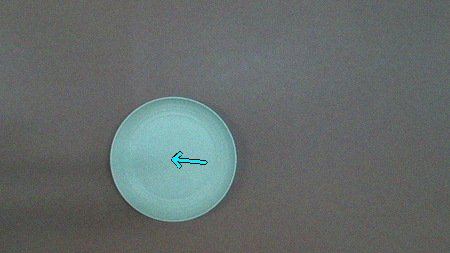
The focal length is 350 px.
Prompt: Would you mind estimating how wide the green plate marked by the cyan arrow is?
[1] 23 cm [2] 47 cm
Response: [1] 23 cm

